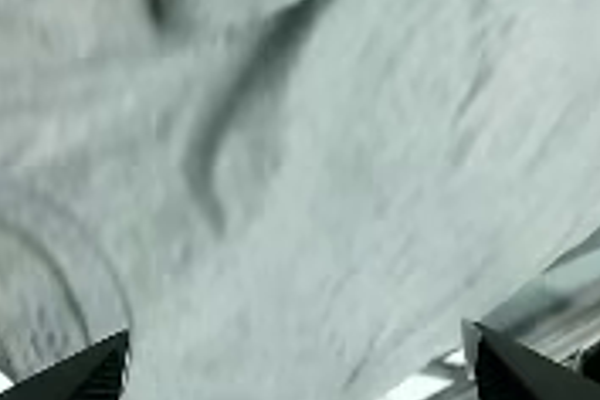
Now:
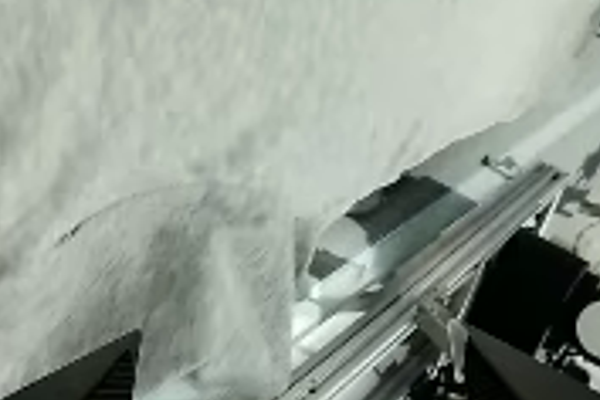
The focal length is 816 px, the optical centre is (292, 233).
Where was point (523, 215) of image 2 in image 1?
out of view
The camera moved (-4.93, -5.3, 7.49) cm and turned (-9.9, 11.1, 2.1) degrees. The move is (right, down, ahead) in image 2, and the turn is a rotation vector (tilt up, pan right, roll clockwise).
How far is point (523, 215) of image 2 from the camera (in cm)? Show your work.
Match in image 1: out of view, so can't triangulate
Estimated depth: about 76.4 cm
